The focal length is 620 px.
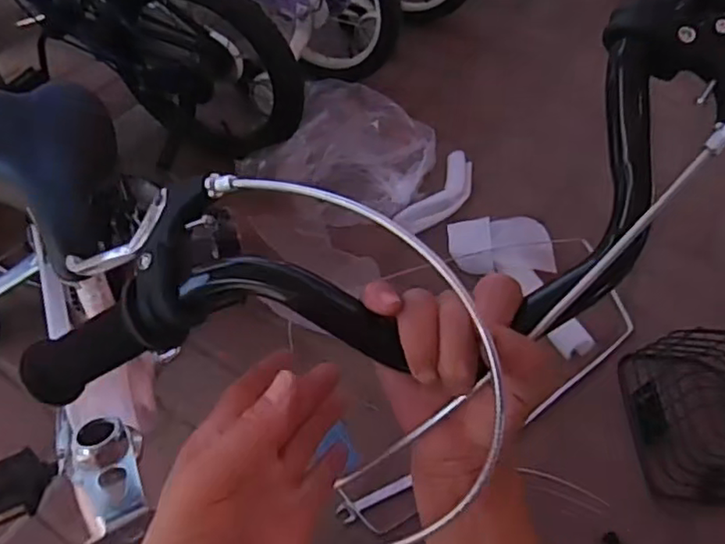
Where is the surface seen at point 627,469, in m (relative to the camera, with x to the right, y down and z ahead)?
(0.403, 0.297, 0.956)

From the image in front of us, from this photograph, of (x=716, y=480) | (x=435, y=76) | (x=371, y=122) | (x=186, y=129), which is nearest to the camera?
(x=716, y=480)

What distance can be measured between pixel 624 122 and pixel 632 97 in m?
0.014

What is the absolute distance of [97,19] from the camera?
1127 mm

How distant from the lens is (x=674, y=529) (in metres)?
0.899

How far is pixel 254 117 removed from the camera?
1.261 m

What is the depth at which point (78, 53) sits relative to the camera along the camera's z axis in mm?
1184

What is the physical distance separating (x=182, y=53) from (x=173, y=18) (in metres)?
0.063

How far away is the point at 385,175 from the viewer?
124.4 centimetres

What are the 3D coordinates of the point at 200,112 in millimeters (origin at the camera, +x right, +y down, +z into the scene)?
(-314, -312, 1203)

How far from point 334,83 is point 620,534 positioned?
98.9cm

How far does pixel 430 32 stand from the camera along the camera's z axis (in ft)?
4.823

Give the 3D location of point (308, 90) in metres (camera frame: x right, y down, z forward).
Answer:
(-0.115, -0.390, 1.316)

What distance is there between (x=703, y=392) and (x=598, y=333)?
0.204 metres

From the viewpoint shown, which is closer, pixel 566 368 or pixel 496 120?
pixel 566 368

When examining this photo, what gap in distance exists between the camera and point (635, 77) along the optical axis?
31.0 cm

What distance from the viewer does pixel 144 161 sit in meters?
1.120

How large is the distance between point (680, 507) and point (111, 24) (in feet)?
3.960

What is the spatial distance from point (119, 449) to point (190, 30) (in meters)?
0.883

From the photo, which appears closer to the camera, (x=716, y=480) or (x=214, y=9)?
(x=716, y=480)

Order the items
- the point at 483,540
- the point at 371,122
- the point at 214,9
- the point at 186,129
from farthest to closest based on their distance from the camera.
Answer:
the point at 371,122, the point at 186,129, the point at 214,9, the point at 483,540

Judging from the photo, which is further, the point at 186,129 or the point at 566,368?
the point at 186,129

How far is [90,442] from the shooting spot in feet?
1.301
